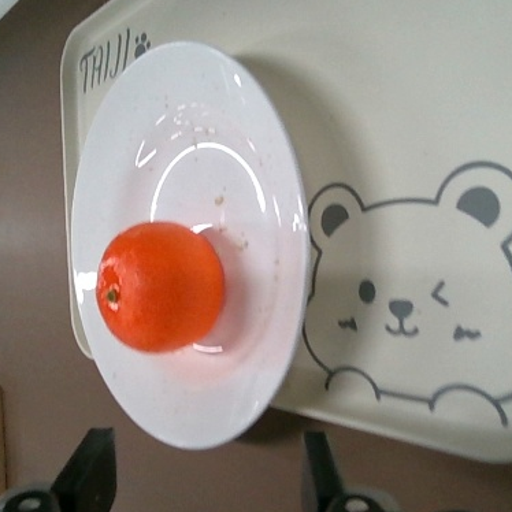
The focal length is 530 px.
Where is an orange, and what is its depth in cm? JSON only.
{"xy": [160, 289], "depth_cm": 26.1}
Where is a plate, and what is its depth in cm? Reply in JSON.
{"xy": [188, 145], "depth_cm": 33.0}
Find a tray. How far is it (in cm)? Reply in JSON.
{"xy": [410, 56], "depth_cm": 22.3}
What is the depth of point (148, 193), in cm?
37.1
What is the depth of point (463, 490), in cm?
21.6
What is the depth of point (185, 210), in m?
0.344
